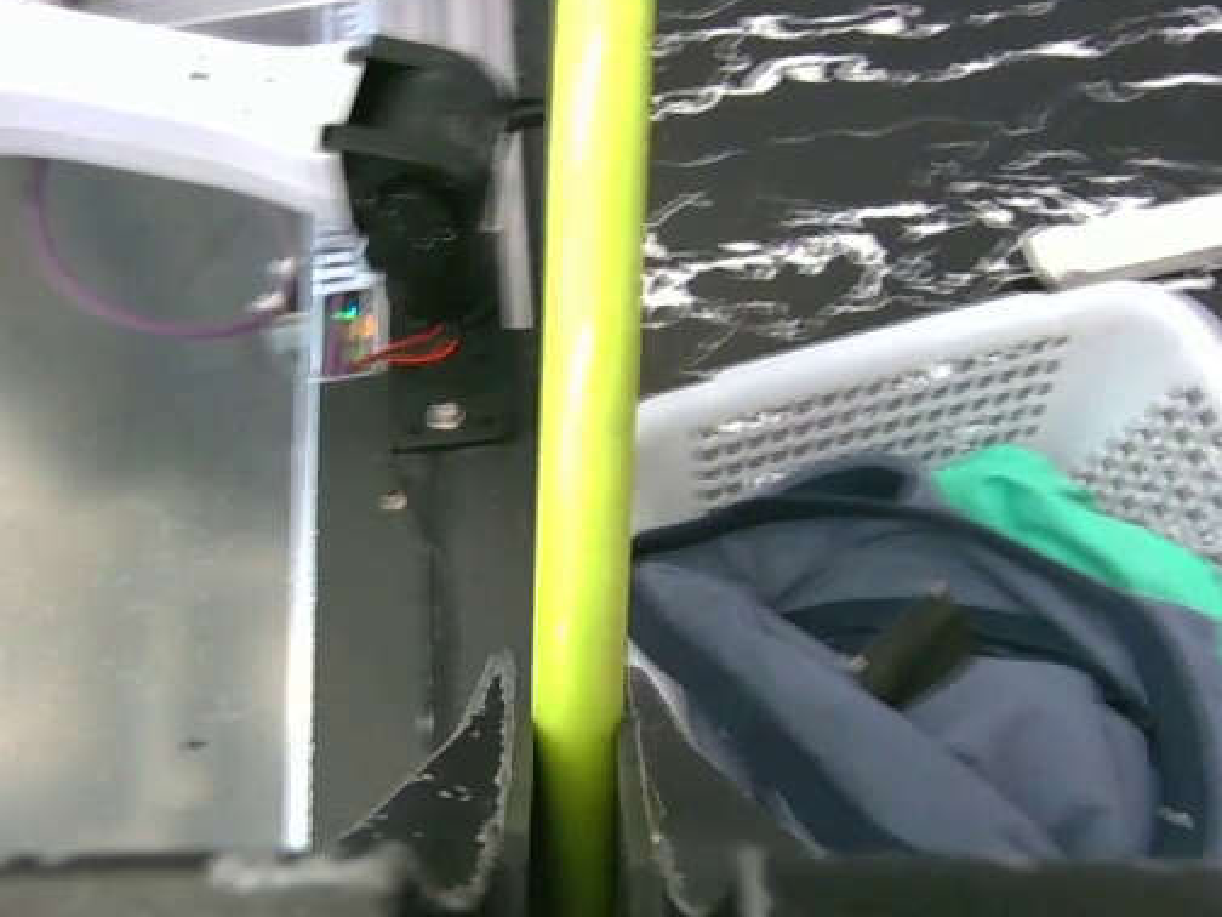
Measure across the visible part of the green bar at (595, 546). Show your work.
Real size ≈ 1.1 cm
Endpoints: (535, 544), (628, 548)
Size in the image = √((628 - 535)² + (548 - 544)²) = 93 px
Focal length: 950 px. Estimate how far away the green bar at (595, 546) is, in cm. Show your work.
Distance = focal length × real size / size in the image = 950 × 1.1 / 93 = 11.2 cm
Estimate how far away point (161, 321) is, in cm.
55.7
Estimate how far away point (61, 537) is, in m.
0.509
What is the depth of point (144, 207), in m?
0.591
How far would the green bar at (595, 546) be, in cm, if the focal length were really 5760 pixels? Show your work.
Distance = focal length × real size / size in the image = 5760 × 1.1 / 93 = 68.1 cm
